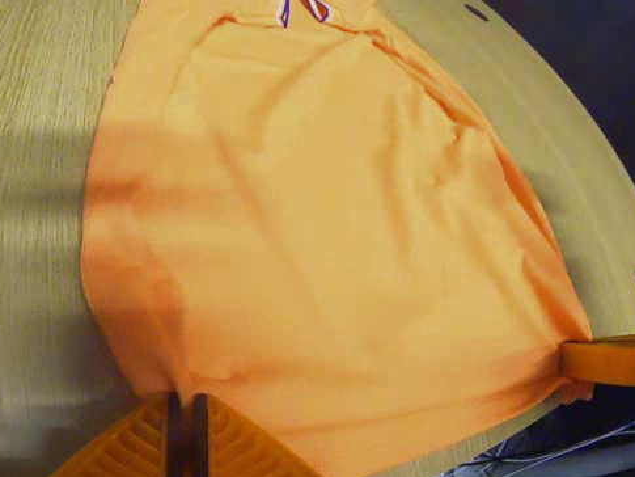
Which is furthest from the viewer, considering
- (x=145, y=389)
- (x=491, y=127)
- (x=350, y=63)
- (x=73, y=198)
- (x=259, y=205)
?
(x=491, y=127)

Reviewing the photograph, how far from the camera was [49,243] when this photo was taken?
14.6 centimetres

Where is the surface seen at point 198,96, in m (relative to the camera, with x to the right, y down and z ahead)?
(-0.065, -0.094, 0.221)

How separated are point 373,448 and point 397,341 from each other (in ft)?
0.19

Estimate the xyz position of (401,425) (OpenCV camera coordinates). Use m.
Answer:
(0.045, 0.097, 0.177)

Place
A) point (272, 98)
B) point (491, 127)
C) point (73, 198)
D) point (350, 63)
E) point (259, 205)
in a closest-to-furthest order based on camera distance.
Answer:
point (73, 198)
point (259, 205)
point (272, 98)
point (350, 63)
point (491, 127)

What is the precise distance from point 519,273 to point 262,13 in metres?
0.29

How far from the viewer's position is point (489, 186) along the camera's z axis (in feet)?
0.95

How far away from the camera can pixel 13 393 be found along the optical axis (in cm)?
11.2

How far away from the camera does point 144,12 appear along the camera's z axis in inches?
9.52

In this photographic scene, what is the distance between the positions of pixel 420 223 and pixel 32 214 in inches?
8.02

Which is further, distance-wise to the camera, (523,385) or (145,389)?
(523,385)

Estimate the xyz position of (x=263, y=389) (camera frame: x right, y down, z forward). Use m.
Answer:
(-0.018, 0.068, 0.156)

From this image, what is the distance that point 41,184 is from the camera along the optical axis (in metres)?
0.16

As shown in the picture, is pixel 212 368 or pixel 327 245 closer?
pixel 212 368

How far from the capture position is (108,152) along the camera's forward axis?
0.18 metres

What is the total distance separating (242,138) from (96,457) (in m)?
0.18

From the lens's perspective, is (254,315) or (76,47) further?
(76,47)

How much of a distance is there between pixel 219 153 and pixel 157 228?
0.06 metres

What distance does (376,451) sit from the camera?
0.17 m

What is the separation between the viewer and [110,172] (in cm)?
17.3

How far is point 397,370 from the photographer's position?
0.620 ft

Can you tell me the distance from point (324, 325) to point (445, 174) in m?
0.15
